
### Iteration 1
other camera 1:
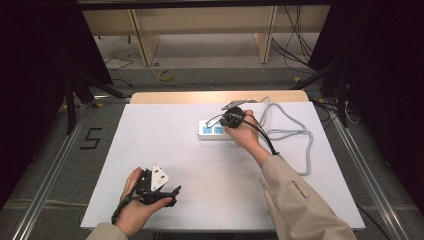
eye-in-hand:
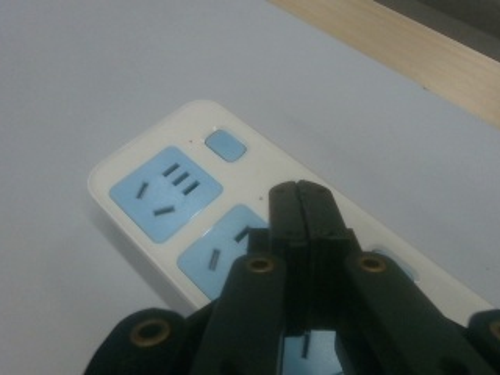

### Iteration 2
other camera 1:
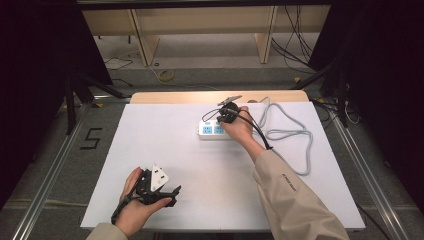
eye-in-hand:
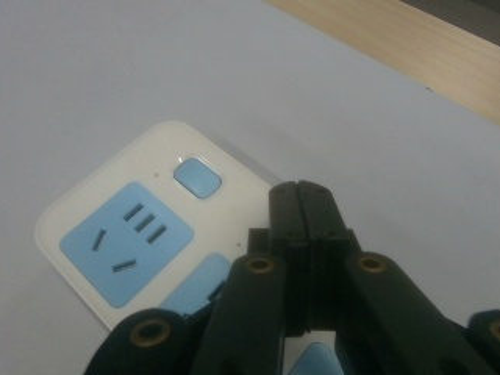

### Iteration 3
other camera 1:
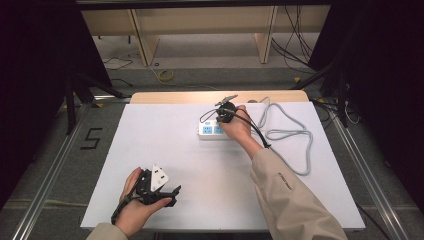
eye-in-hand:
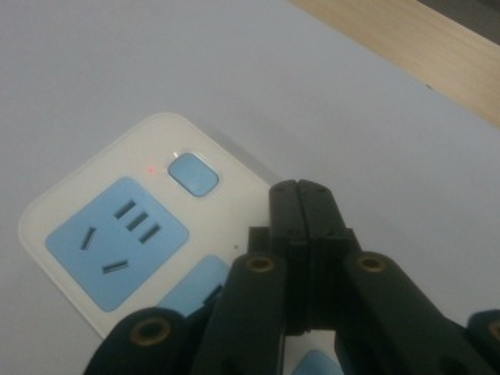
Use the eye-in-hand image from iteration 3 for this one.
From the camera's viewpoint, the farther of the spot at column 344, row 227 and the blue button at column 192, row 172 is the blue button at column 192, row 172.
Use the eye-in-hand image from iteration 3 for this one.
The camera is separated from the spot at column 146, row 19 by 20.2 centimetres.
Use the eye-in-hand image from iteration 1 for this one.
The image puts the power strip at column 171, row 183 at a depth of 14.1 centimetres.
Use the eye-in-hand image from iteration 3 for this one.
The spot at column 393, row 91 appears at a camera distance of 18.3 centimetres.
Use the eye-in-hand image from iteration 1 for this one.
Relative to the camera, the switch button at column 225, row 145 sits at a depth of 15.1 centimetres.
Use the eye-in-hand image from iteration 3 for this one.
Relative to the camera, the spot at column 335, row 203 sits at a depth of 9.2 centimetres.
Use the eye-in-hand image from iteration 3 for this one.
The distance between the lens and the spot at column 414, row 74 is 21.8 centimetres.
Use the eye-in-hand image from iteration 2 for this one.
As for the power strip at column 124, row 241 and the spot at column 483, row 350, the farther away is the power strip at column 124, row 241.
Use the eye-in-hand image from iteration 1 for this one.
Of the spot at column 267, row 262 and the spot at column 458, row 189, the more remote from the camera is the spot at column 458, row 189.
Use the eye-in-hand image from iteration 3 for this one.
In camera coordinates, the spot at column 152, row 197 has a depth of 11.9 centimetres.
